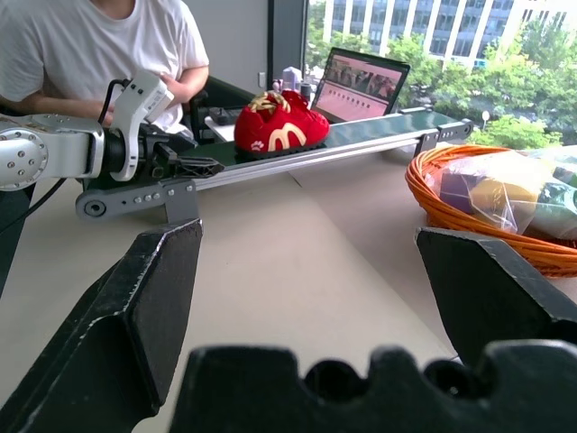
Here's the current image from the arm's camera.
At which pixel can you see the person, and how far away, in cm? (x=100, y=45), 85.8 cm
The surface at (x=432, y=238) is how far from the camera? That's 9.6 cm.
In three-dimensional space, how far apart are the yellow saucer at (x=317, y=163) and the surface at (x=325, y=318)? This photo doesn't show any yellow saucer.
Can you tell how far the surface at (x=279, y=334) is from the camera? Close to 33.4 cm.
